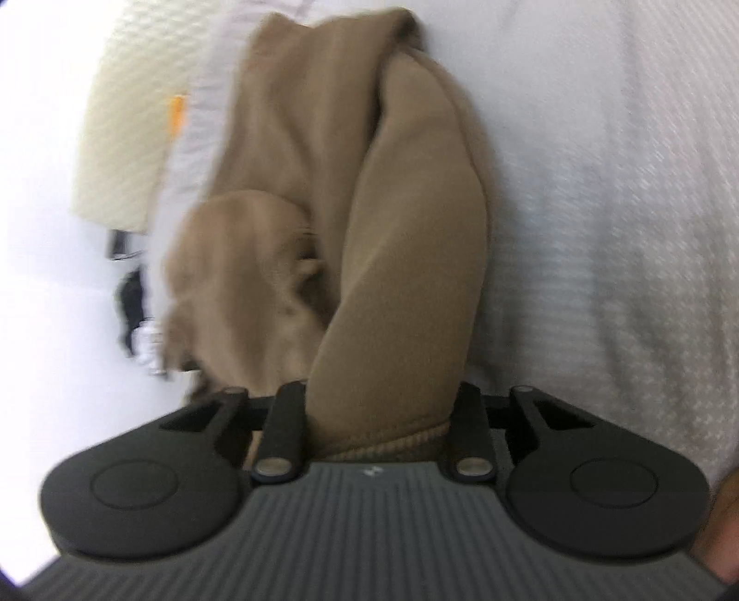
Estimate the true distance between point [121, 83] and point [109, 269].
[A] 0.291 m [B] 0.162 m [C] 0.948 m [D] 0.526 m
[C]
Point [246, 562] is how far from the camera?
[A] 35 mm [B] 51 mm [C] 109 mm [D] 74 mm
[A]
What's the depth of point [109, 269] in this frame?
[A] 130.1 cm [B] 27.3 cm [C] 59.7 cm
[A]
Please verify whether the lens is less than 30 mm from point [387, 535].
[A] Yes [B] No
[B]
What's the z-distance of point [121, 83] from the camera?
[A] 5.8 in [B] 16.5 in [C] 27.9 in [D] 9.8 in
[C]
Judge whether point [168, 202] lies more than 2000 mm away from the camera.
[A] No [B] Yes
[A]
